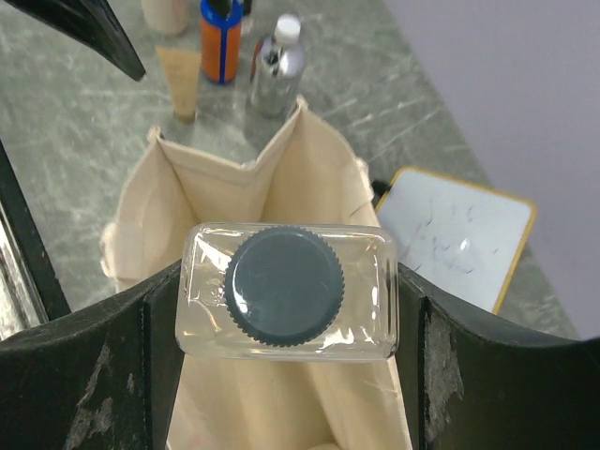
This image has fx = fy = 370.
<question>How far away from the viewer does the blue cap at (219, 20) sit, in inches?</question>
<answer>18.8 inches.</answer>
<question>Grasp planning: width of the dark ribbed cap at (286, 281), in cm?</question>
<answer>3.5 centimetres.</answer>
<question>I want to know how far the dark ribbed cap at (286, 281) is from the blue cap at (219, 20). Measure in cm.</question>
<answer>47.7 centimetres.</answer>
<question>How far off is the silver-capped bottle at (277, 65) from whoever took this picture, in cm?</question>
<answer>49.9 centimetres.</answer>
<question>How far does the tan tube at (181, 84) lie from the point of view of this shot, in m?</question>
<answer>0.489 metres.</answer>
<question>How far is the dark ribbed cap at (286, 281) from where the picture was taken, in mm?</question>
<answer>109 millimetres.</answer>
